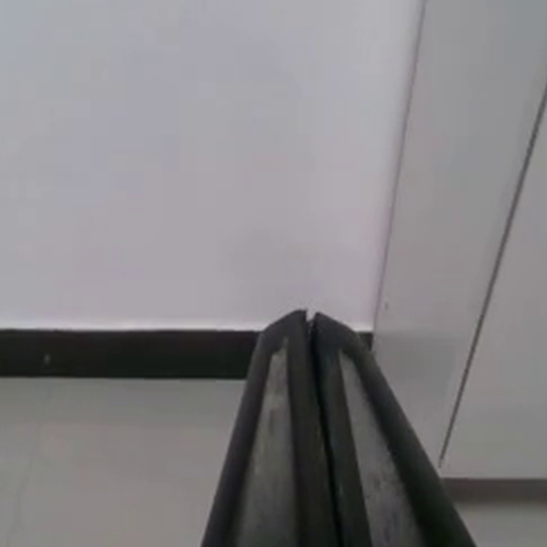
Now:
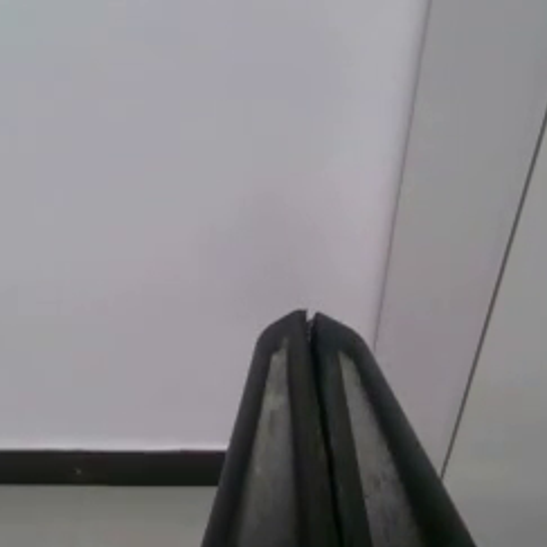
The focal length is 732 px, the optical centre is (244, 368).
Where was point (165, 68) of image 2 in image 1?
out of view
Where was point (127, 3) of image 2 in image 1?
out of view
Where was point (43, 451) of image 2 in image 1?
[4, 330]
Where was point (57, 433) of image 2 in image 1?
[19, 308]
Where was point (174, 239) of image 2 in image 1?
[154, 33]
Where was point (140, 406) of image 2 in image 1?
[117, 270]
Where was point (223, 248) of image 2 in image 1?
[214, 46]
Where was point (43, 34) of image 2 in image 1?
out of view
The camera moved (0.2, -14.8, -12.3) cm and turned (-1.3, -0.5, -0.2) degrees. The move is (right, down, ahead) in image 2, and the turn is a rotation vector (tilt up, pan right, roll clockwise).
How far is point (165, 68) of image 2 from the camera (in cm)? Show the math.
Same point in image 1: out of view, so can't triangulate
Depth by eye ≈ 57.1 cm
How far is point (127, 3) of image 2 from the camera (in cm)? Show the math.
Same point in image 1: out of view, so can't triangulate
Depth by eye ≈ 54.1 cm
